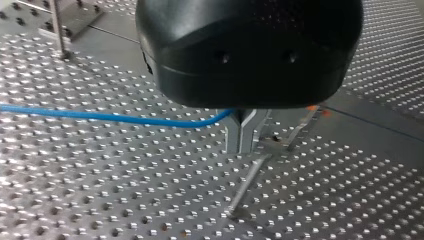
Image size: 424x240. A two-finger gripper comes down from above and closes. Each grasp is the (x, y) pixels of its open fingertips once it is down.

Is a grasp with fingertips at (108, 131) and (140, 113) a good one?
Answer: No

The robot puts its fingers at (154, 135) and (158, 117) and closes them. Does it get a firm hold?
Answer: Yes

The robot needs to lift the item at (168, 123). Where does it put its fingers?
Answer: [[126, 133], [137, 113]]

